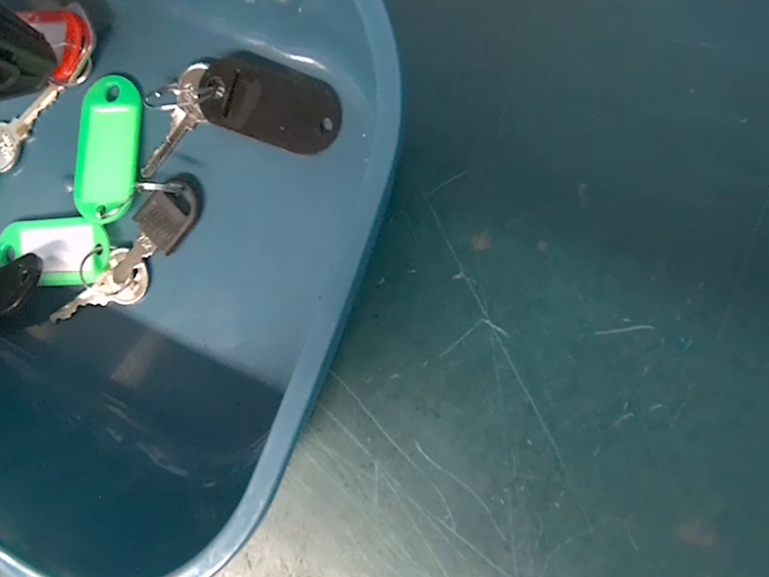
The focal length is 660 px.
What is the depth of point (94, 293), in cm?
22.9
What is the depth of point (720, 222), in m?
0.182
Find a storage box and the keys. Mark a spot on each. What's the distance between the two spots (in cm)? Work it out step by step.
Storage box: at (136, 458), depth ≈ 21.9 cm
Keys: at (108, 142), depth ≈ 22.5 cm
Gap across the image ≈ 10.0 cm
Depth gap = 22.5 - 21.9 = 0.6 cm
Straight-line distance = √(gap across the image² + depth gap²) = √(10.0² + 0.6²) = 10.0 cm
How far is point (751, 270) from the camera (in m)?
0.180
